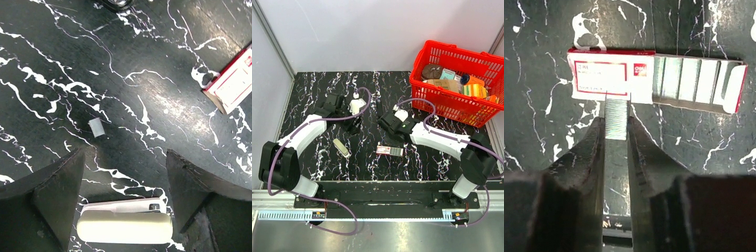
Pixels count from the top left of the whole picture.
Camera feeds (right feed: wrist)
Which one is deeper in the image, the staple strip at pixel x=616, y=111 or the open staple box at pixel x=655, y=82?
The open staple box is farther.

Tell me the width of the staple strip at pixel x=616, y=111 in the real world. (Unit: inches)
0.4in, roughly.

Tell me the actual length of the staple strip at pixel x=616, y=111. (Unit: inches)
Around 0.8in, longest side.

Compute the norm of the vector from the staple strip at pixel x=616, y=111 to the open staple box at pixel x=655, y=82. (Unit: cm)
My estimate is 8.4cm.

